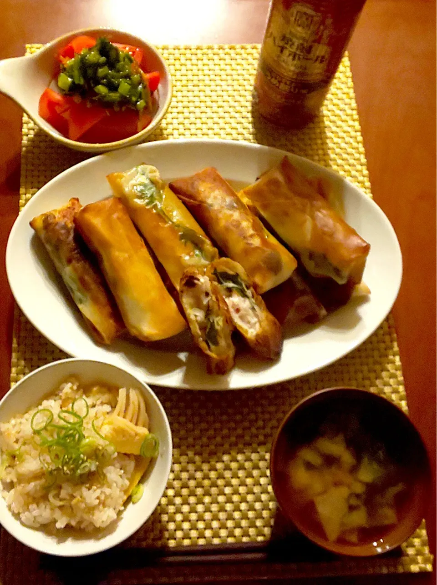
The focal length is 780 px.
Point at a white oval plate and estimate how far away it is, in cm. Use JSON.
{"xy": [173, 350], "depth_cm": 55.1}
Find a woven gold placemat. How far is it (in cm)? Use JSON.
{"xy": [234, 417], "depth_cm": 54.6}
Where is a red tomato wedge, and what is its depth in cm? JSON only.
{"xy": [116, 126], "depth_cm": 58.7}
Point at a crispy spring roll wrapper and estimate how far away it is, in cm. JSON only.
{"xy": [129, 271], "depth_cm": 54.5}
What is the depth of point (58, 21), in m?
0.665
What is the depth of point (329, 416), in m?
0.511
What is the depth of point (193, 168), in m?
0.592
